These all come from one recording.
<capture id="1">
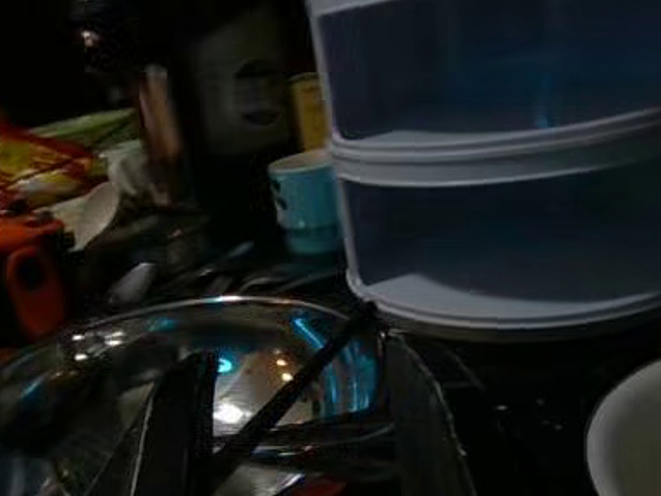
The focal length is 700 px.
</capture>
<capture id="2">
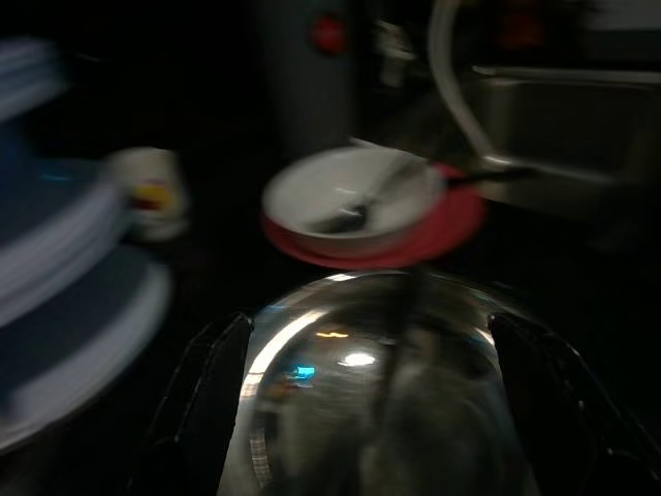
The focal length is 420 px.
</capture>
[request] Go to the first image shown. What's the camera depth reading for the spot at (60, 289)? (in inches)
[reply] 19.5 inches.
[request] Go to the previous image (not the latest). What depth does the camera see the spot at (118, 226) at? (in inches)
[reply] 26.3 inches.
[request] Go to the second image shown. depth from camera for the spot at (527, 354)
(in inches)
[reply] 3.4 inches.
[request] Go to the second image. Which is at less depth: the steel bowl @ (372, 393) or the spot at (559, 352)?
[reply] The spot at (559, 352).
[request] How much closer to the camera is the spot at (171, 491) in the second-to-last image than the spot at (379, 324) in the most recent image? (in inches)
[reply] 6.8 inches.
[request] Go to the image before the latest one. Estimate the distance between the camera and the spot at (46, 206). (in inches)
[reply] 34.3 inches.
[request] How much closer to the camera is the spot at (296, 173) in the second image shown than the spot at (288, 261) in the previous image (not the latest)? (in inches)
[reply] 6.8 inches.
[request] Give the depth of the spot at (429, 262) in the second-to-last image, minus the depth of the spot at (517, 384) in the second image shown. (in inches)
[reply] 15.6 inches.
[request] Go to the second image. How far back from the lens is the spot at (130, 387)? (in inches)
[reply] 12.1 inches.
